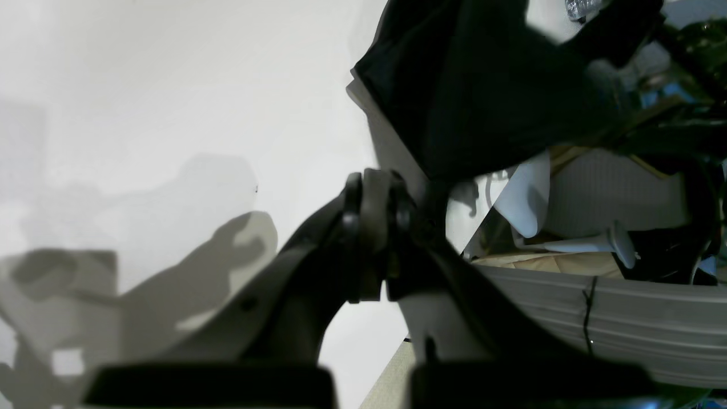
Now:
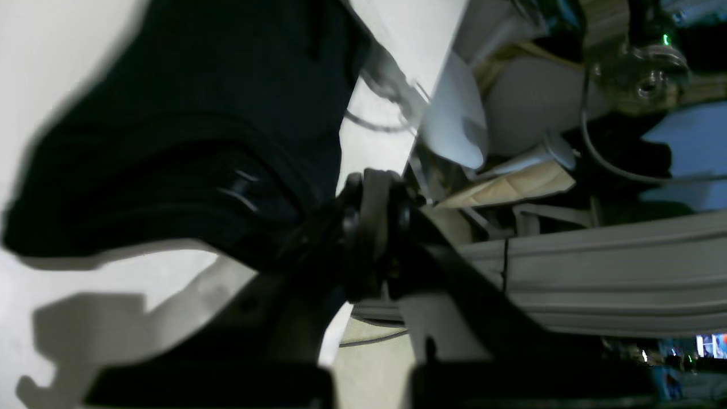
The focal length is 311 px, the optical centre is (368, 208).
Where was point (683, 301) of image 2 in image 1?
out of view
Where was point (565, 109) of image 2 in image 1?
[632, 209]
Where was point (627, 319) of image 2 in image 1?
[710, 367]
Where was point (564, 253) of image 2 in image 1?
[655, 300]
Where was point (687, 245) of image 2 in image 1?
out of view
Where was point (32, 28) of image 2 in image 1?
out of view
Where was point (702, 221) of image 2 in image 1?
out of view
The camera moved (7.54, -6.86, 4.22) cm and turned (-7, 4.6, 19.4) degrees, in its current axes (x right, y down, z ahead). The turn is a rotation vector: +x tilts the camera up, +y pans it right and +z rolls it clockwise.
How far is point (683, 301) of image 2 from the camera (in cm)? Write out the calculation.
Same point in image 1: out of view, so can't triangulate
Depth ≈ 17.9 cm
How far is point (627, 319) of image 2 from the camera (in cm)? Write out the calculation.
Same point in image 1: (710, 367)
Lens distortion: too large to triangulate
Depth ≈ 19.6 cm
